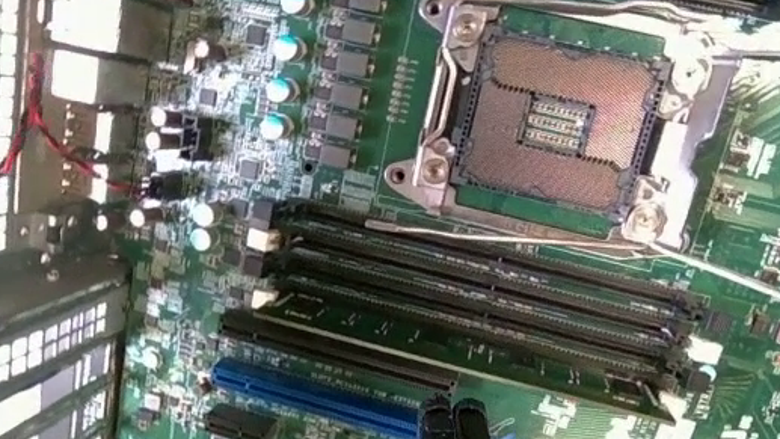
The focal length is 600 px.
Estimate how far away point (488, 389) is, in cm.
21.7
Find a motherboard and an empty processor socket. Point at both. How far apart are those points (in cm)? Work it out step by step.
Motherboard: pixel (774, 337), depth ≈ 19.5 cm
Empty processor socket: pixel (554, 127), depth ≈ 19.3 cm
Difference across the image ≈ 10.1 cm
Depth difference = 19.5 − 19.3 = 0.2 cm
Straight-line distance = √(difference across the image² + depth difference²) = √(10.1² + 0.2²) = 10.1 cm
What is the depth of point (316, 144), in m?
0.208
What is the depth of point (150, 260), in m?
0.229
